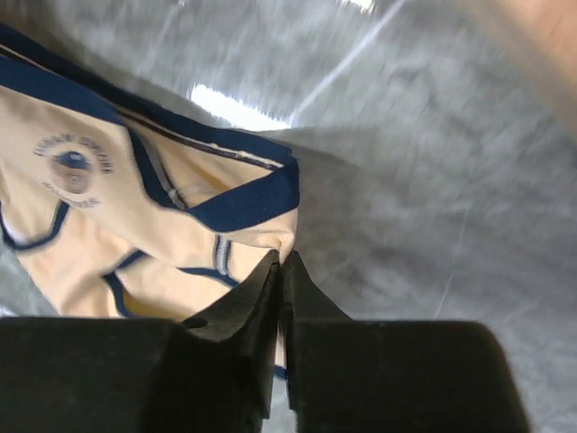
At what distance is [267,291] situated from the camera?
3.87 inches

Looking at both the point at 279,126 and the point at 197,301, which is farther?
the point at 197,301

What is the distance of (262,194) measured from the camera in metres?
0.144

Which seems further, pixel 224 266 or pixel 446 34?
pixel 224 266

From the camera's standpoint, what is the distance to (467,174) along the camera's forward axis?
153 millimetres

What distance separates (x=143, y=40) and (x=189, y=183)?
0.249 ft

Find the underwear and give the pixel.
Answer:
[81,216]

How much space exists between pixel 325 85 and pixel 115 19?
115mm

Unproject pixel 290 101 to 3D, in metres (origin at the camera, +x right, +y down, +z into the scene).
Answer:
(-0.002, -0.053, 0.166)

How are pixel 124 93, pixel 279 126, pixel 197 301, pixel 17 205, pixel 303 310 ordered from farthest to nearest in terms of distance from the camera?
1. pixel 17 205
2. pixel 197 301
3. pixel 124 93
4. pixel 279 126
5. pixel 303 310

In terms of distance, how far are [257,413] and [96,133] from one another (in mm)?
160

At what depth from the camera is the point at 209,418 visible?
0.047 metres

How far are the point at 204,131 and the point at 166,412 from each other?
16.7 centimetres

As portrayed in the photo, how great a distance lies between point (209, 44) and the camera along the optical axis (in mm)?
168

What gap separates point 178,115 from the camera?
0.188m

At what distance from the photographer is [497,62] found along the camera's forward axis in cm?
13.4

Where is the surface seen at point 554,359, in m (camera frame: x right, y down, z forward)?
(0.127, 0.071, 0.172)

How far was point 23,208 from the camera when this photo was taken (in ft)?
0.783
